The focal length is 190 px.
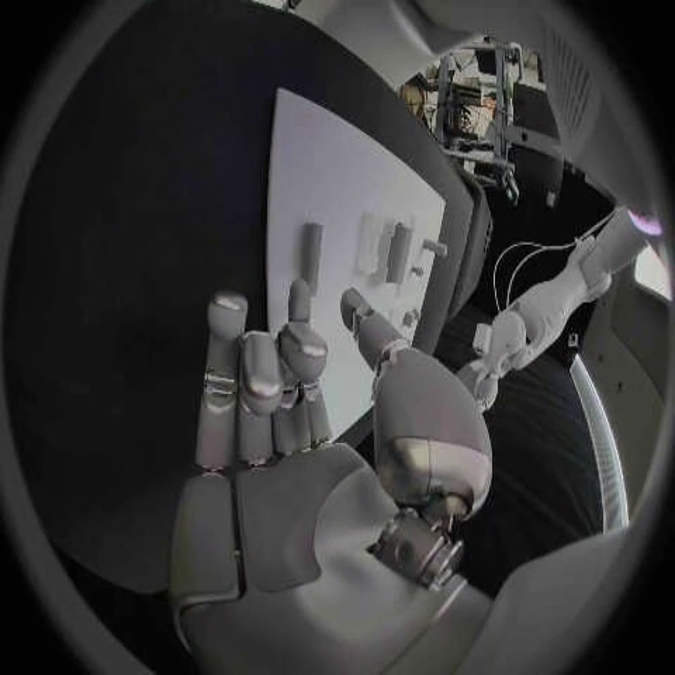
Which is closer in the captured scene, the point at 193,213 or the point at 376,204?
the point at 193,213

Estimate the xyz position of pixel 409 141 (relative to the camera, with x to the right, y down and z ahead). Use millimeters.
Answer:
(101, -201, 183)

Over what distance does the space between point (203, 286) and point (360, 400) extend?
0.977 ft

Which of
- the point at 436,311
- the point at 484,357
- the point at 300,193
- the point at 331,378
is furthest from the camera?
the point at 436,311

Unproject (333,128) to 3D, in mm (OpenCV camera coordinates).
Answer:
(2, -136, 120)

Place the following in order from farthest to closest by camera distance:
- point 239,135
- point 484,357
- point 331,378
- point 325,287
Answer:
1. point 484,357
2. point 331,378
3. point 325,287
4. point 239,135

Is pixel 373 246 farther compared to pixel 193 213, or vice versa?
pixel 373 246

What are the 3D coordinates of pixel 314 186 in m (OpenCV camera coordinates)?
(-0.014, -0.095, 0.133)

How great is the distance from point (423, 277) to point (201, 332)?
1.227 feet

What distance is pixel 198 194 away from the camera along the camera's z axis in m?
0.09

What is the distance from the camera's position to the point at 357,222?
17.7 cm

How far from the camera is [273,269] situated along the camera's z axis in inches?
5.44

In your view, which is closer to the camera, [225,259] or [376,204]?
[225,259]

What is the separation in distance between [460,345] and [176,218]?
2.26 meters

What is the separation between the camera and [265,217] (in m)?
0.12

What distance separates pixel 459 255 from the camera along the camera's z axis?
54.1 cm

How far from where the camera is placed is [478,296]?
2.75 m

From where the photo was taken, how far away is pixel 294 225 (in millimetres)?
136

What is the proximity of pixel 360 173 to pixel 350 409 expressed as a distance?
0.941ft

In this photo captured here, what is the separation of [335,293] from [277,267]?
7.0 centimetres

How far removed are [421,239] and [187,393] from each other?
13.82 inches

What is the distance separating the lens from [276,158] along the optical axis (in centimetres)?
10.5

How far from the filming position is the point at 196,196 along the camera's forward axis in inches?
3.42
